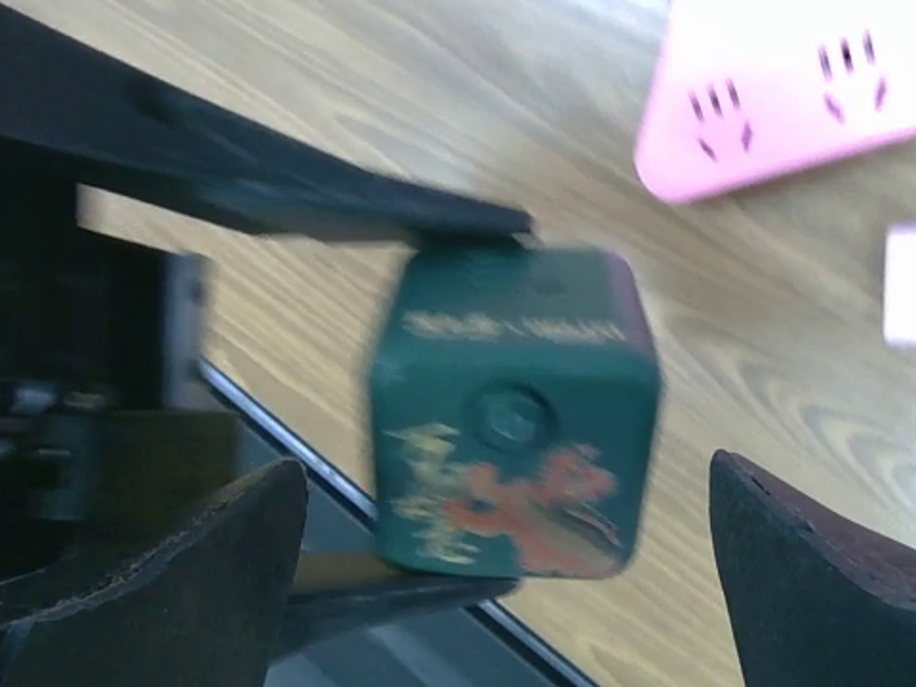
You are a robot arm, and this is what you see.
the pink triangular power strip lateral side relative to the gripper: Right
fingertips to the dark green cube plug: 0.022 metres
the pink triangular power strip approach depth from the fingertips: 0.142 metres
